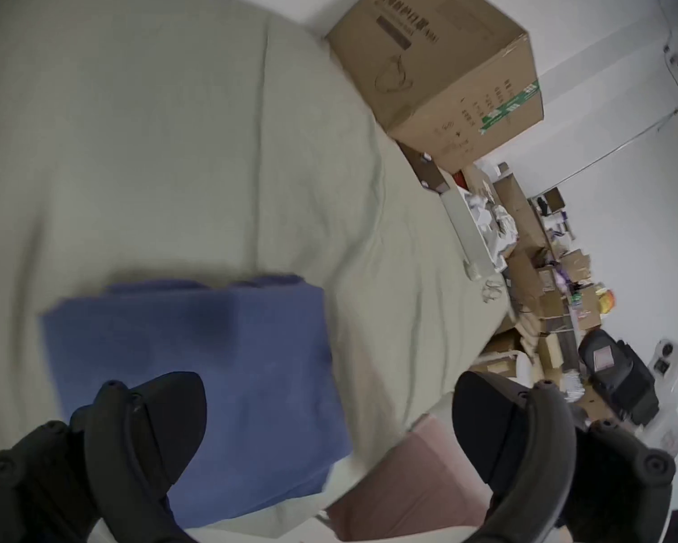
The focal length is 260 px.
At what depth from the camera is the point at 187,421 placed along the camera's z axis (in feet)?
0.229

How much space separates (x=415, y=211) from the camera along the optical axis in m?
0.543

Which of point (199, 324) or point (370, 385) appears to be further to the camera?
point (370, 385)

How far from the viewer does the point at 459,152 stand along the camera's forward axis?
812 millimetres

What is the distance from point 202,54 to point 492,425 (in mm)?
557

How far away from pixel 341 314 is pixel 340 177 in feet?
0.745

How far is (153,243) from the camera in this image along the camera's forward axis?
0.186m

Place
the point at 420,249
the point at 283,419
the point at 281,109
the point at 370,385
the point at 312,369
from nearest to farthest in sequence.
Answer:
1. the point at 283,419
2. the point at 312,369
3. the point at 370,385
4. the point at 281,109
5. the point at 420,249

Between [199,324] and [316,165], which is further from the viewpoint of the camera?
[316,165]

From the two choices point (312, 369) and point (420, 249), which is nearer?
point (312, 369)

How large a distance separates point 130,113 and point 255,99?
0.203m

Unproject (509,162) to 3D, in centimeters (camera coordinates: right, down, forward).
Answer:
(164.7, -102.3, 196.6)

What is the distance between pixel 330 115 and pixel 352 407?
20.38 inches

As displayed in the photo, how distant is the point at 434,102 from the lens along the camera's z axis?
0.539 metres

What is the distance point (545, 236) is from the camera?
1379 mm

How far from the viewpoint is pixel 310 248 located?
30.4 cm

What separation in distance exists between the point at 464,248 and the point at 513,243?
741 millimetres

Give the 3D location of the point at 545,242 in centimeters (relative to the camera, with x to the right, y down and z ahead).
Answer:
(139.3, -17.4, 135.8)

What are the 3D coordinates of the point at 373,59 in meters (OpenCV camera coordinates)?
(0.116, -0.667, 0.622)

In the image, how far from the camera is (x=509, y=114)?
2.049 ft

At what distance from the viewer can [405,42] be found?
0.535 m

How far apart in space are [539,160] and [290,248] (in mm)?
2769

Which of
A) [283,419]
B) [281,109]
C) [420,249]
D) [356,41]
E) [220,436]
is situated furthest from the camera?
[356,41]
